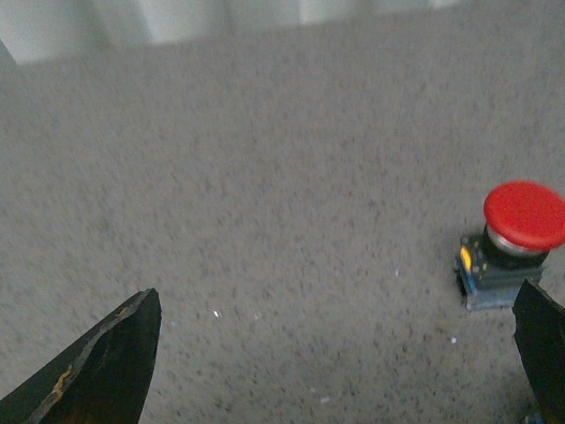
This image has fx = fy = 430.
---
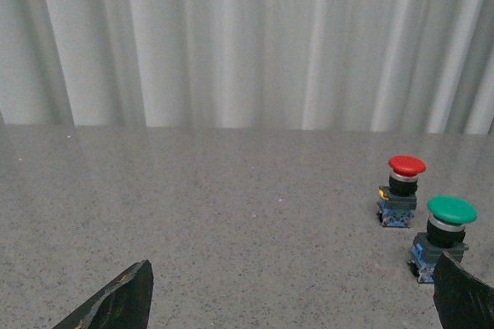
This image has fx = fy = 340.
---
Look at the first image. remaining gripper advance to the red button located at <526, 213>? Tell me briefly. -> 8.8 centimetres more.
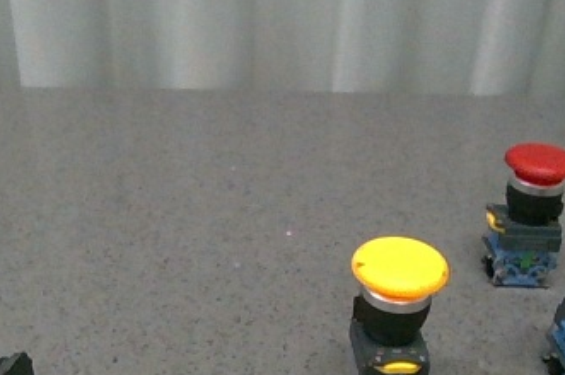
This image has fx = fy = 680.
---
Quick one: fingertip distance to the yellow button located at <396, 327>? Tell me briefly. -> roughly 18.5 centimetres
